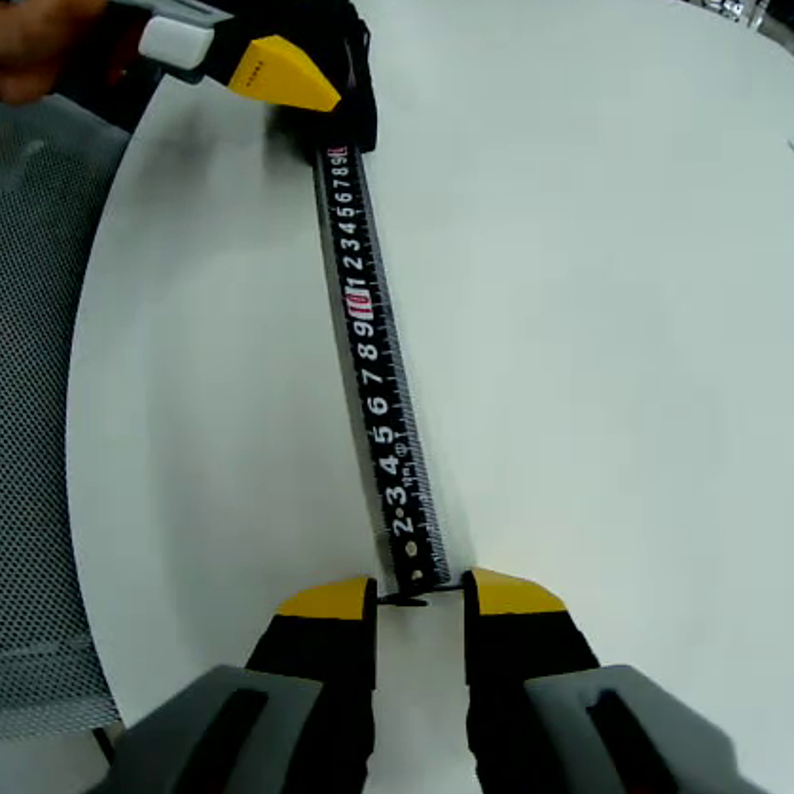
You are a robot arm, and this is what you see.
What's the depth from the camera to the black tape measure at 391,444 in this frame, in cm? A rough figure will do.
14 cm
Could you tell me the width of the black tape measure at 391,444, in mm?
19 mm
